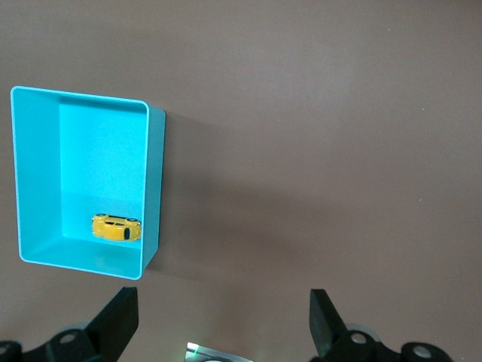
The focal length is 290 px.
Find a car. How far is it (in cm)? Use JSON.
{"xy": [117, 228], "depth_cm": 58.8}
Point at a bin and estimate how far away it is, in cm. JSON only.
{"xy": [155, 189], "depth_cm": 56.4}
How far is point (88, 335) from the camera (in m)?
0.111
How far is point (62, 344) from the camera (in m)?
0.100
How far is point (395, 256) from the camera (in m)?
0.586
